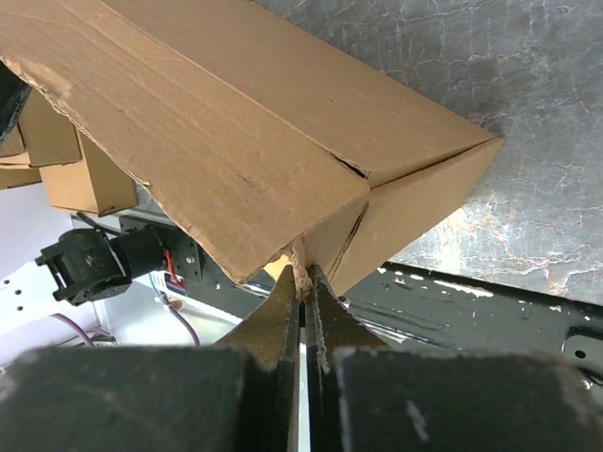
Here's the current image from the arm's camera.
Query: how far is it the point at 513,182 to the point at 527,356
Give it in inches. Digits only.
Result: 10.9
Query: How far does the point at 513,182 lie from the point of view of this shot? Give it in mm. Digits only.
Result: 275
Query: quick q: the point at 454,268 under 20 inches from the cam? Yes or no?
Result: yes
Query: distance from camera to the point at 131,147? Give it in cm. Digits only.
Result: 13.4
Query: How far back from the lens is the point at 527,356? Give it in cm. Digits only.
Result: 3.3
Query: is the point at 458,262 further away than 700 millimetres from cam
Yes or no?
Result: no
